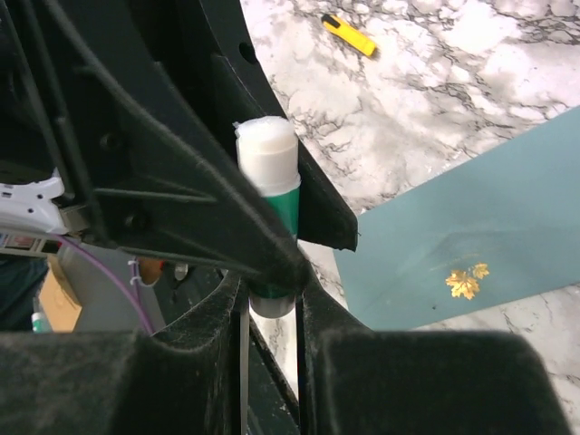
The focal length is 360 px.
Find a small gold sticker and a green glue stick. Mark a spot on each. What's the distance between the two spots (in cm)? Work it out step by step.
Small gold sticker: pixel (464, 283), depth: about 26.8 cm
Green glue stick: pixel (266, 142), depth: about 10.0 cm
Gap in the image plane: about 15.4 cm
Depth gap = 26.8 - 10.0 = 16.8 cm
Total distance = sqrt(gap in the image plane^2 + depth gap^2) = sqrt(15.4^2 + 16.8^2) = 22.8 cm
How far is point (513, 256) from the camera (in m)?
0.25
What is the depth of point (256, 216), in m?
0.10
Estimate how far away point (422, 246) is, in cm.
29.5
